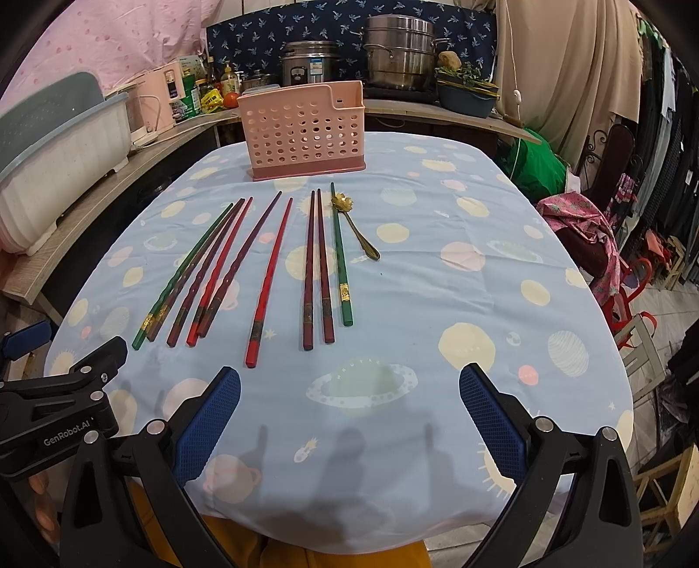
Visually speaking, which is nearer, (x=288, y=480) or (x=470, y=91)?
(x=288, y=480)

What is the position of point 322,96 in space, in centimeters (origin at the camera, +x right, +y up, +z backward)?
(-4.1, 27.3, -30.2)

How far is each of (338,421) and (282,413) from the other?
0.126 ft

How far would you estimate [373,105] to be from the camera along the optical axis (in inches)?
27.81

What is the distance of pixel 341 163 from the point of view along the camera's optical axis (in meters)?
0.39

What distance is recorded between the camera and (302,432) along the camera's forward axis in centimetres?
15.6

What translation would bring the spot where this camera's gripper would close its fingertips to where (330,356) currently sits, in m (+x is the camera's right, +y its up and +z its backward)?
(-0.016, -0.010, -0.065)

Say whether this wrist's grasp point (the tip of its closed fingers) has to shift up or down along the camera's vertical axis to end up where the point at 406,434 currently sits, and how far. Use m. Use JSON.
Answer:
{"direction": "down", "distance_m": 0.054}

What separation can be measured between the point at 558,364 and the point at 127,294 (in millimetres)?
448

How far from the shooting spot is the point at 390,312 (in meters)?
0.22

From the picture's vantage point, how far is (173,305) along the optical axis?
0.743 ft

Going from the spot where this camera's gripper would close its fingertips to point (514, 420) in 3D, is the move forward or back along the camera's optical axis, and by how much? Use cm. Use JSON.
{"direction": "back", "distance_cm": 6.0}

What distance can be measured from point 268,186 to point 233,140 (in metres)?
0.71

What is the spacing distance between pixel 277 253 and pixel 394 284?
121 millimetres

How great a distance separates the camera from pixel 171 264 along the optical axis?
0.27 metres

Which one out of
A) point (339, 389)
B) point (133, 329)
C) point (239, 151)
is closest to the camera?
point (339, 389)

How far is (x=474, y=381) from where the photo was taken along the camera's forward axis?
0.10m

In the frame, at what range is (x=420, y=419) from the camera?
161 mm

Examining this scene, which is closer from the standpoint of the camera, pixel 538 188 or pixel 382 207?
pixel 382 207

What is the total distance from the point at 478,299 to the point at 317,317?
5.58 inches

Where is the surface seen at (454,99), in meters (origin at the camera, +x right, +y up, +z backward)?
(0.354, 0.668, -0.708)

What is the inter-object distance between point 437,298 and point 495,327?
5.7 centimetres

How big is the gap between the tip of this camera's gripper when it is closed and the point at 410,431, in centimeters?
6.9

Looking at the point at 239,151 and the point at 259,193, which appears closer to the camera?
the point at 259,193

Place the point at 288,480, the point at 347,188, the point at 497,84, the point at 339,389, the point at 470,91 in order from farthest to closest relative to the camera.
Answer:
the point at 497,84
the point at 470,91
the point at 347,188
the point at 339,389
the point at 288,480

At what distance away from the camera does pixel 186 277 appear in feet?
0.82

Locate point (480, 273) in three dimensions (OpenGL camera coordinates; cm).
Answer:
(12.7, 2.0, -24.6)
